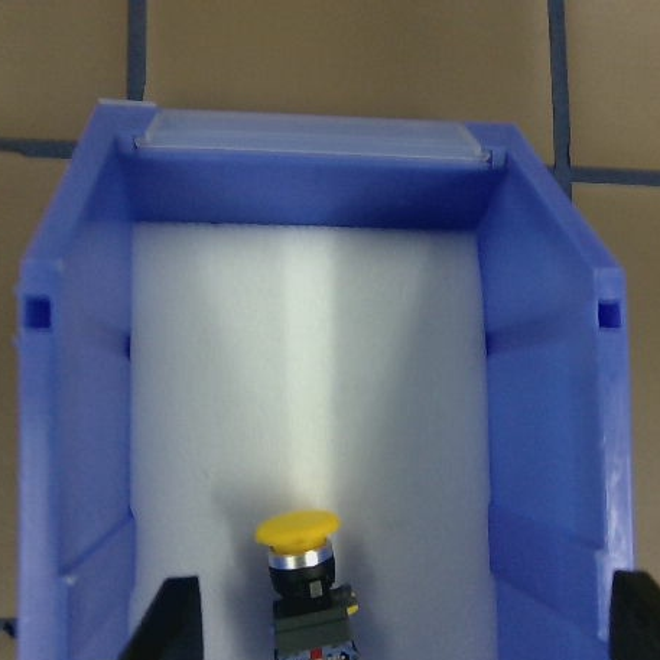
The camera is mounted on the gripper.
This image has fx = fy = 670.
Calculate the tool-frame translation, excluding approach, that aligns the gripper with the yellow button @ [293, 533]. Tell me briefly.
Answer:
It's 3.7cm left and 3.5cm down.
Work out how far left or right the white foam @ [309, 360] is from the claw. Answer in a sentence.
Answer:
The left-right offset of the white foam @ [309, 360] with respect to the end effector is 3.3cm left.
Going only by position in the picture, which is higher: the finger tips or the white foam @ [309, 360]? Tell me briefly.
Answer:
In the picture, the white foam @ [309, 360] appears higher than the finger tips.
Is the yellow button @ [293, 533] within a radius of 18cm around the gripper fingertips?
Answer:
yes
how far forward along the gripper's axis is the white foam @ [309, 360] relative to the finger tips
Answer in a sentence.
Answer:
Looking down the gripper's axis, the fingertips are behind the white foam @ [309, 360] by 17.1cm.
